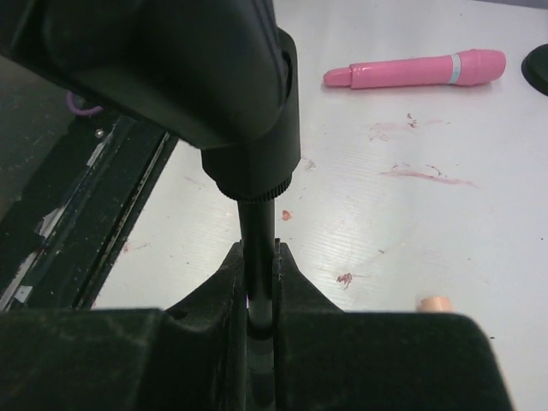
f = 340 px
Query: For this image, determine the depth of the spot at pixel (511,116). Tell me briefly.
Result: Depth: 43.7 centimeters.
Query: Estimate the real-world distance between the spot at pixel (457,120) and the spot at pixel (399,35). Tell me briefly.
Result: roughly 18.4 centimeters
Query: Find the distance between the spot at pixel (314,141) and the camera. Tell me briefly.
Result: Roughly 42.1 centimeters.
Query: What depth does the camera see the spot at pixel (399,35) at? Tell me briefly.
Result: Looks like 52.2 centimeters.
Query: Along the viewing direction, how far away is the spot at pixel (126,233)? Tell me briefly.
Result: It's 36.5 centimeters away.
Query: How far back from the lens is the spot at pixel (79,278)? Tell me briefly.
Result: 34.0 centimeters, roughly.
